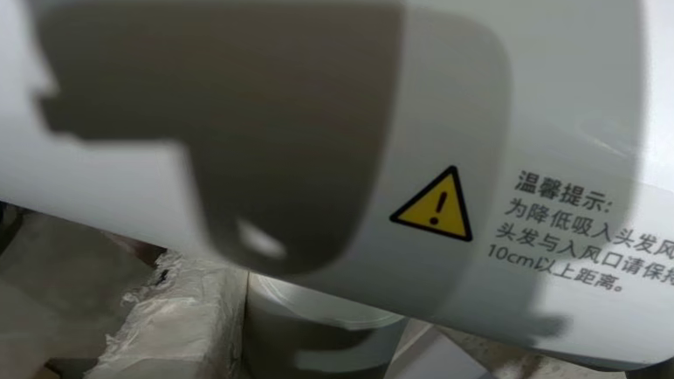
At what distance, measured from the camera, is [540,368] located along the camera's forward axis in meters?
0.267

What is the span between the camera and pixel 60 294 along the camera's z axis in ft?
3.793

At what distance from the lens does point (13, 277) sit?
1135mm

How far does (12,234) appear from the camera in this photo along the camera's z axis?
110.8 centimetres

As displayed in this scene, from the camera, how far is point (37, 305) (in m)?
1.158

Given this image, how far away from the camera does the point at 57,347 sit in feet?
3.912
